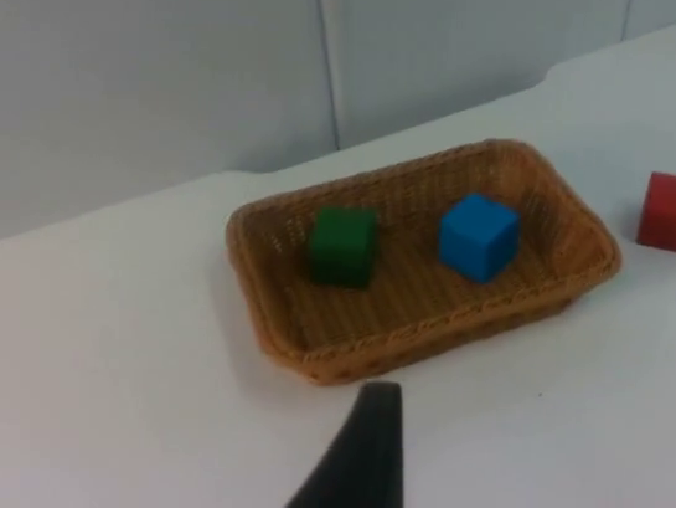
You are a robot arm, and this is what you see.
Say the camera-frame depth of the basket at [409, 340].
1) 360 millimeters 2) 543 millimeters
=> 2) 543 millimeters
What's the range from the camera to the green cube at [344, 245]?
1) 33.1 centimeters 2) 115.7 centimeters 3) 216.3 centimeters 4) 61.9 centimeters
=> 4) 61.9 centimeters
